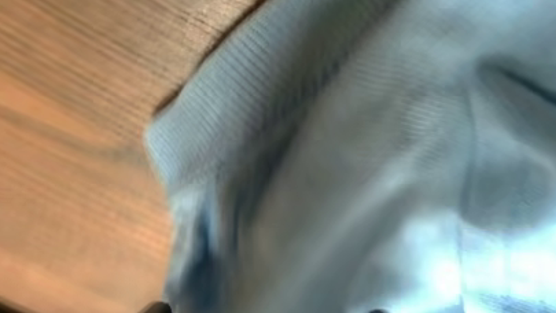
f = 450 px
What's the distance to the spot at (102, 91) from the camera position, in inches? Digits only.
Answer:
4.2
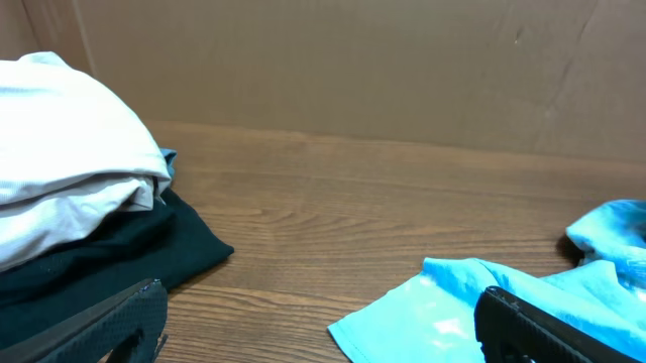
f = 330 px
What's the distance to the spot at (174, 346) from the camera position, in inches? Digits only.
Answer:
9.6
